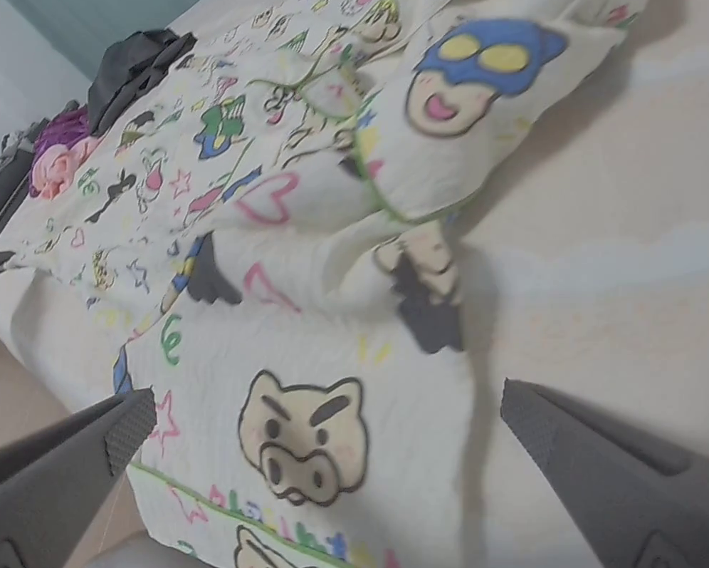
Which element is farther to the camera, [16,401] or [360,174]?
[16,401]

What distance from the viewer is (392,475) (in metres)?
0.097

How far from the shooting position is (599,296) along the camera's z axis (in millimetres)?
92

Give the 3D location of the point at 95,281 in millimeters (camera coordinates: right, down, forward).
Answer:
(-201, 5, 247)

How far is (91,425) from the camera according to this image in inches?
2.61

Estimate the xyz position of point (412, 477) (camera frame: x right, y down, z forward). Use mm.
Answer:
(16, 51, 95)

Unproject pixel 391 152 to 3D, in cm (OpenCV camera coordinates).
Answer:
(1.2, -4.1, 11.1)

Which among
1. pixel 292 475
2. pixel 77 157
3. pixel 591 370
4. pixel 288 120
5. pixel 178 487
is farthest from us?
pixel 77 157

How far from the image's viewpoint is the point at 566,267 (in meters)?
0.100

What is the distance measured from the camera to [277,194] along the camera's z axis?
124 mm

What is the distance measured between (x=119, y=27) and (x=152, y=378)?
8.096 feet

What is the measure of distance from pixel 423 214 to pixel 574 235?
47 mm

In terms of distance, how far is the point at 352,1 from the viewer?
0.878ft

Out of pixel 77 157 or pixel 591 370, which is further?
pixel 77 157

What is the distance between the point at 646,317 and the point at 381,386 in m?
0.074

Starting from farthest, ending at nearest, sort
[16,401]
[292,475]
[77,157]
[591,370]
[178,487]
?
[16,401]
[77,157]
[178,487]
[292,475]
[591,370]

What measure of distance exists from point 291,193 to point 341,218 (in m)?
0.019

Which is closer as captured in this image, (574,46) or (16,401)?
(574,46)

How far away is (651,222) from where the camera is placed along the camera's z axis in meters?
0.091

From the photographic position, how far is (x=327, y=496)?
102mm

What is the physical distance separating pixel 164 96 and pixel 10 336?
374 mm

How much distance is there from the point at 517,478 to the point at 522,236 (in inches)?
2.69

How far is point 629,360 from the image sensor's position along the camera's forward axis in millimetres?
82
